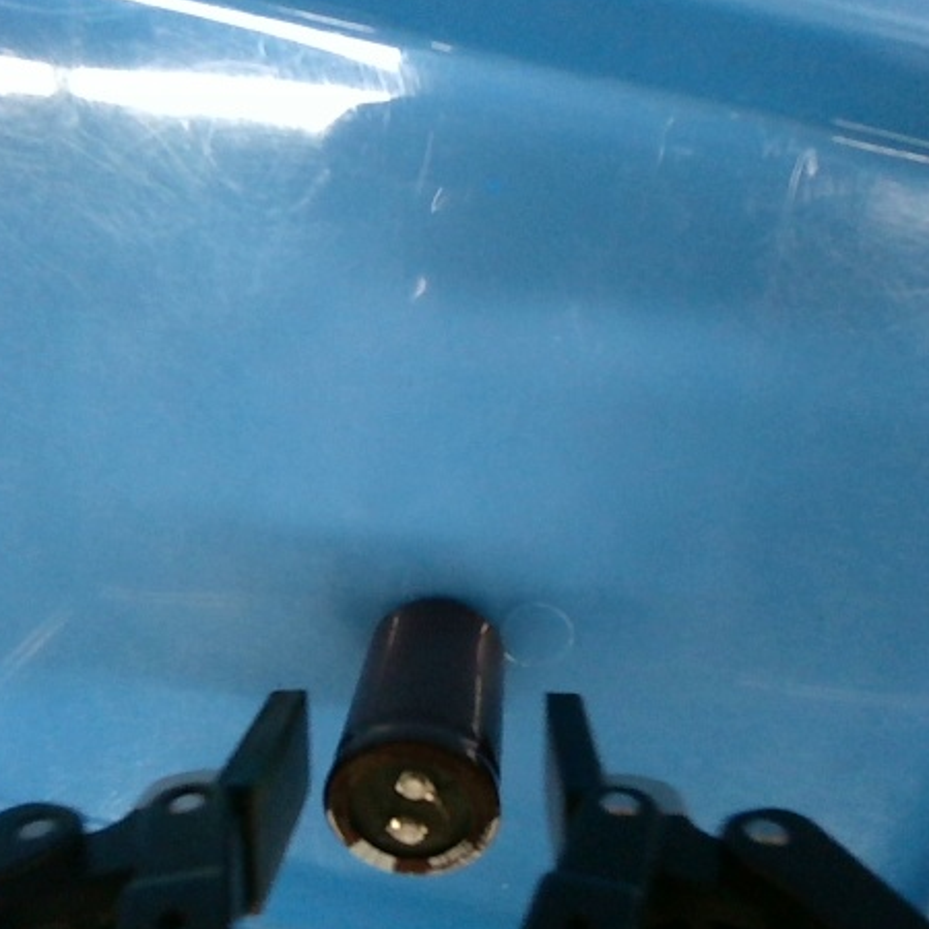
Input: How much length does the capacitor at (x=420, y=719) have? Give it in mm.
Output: My estimate is 52 mm.
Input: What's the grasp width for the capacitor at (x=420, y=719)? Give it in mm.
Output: I'd put it at 27 mm.
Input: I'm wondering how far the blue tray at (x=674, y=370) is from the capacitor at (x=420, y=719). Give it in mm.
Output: I'd say 78 mm.
